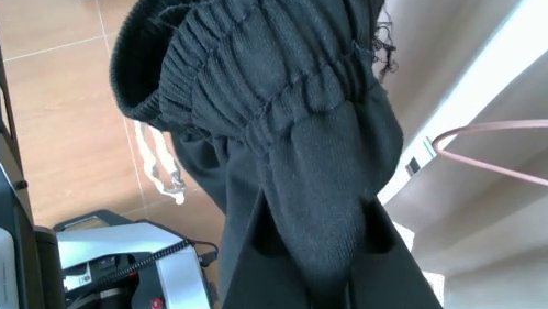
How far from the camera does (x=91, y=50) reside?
1501 millimetres

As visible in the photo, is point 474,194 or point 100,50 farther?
point 100,50

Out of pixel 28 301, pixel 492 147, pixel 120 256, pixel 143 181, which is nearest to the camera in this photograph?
pixel 28 301

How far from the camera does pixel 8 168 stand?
0.410 metres

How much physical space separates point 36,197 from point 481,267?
1.402 metres

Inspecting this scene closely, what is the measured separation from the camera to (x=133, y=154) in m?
1.306

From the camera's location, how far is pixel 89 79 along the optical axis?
1.443 metres

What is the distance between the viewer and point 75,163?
4.249 ft

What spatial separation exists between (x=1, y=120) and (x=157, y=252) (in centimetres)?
61.3

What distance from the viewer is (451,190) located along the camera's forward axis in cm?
92.2

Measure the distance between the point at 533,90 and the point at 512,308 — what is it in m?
0.521

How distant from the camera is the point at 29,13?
156.5 centimetres

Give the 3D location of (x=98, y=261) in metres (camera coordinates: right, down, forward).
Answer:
(-0.461, 0.280, 0.931)

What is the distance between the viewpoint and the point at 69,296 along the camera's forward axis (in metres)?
0.901

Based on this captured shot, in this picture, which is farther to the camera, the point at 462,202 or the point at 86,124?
the point at 86,124

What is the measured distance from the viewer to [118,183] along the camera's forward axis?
1272 millimetres

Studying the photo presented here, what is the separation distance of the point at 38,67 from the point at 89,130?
380mm

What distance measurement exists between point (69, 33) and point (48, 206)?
771 mm

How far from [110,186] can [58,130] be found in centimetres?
31.6

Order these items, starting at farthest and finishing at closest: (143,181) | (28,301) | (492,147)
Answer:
(143,181)
(492,147)
(28,301)

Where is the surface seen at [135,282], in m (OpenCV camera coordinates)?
(-0.365, 0.337, 0.935)

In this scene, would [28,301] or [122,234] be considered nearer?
[28,301]

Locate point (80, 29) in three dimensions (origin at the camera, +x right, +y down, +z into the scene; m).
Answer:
(-0.838, -0.543, 1.547)
